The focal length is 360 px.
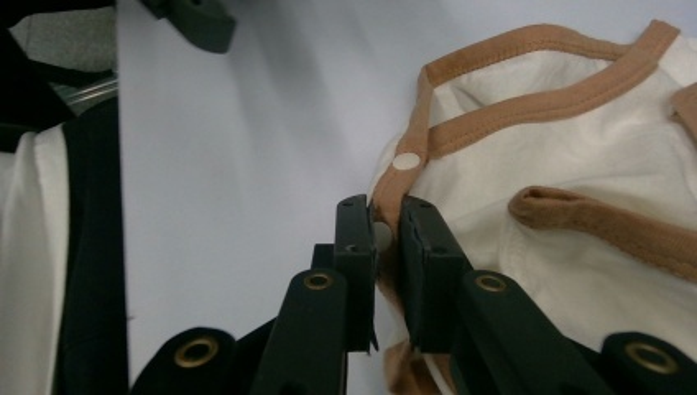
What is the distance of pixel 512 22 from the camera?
0.180m

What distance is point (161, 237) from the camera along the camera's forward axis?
156mm

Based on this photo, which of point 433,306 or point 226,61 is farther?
point 226,61

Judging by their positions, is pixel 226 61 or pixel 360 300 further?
pixel 226 61

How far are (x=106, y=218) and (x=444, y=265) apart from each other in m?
0.222

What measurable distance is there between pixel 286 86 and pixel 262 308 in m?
0.109

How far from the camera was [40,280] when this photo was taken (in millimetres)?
213

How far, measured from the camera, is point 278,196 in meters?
0.157

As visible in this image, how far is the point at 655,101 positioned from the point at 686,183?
46 mm

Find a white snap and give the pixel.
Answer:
(405, 163)

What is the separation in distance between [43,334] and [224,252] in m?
0.140

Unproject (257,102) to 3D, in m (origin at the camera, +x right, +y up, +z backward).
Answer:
(-0.046, 0.048, -0.180)

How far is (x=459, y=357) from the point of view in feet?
0.214

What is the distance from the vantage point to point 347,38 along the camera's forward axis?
0.191 metres

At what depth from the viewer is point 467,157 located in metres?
0.143

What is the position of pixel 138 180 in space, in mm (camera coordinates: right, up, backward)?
(-100, 8, -170)

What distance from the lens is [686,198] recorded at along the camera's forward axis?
0.354 ft

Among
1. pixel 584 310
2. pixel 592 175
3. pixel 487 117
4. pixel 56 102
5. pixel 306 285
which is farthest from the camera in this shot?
pixel 56 102
